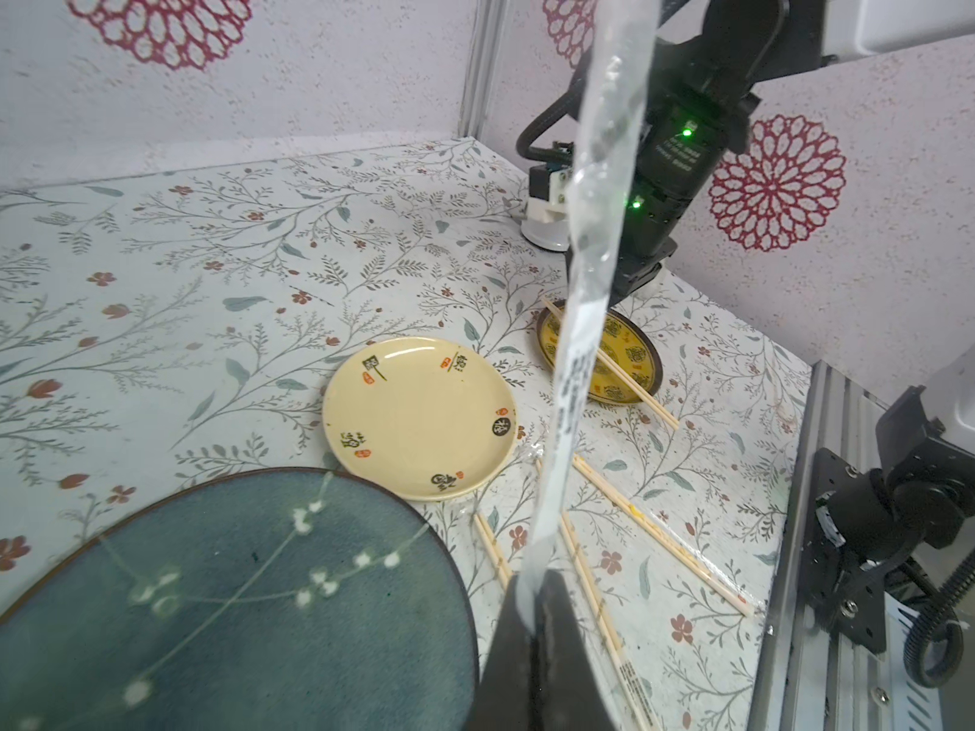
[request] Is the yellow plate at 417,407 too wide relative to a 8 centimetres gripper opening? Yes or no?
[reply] yes
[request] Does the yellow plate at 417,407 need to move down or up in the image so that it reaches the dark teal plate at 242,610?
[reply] down
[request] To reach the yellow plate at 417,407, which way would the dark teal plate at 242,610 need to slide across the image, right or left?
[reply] right
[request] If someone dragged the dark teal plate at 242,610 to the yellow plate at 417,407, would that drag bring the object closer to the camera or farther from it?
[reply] farther
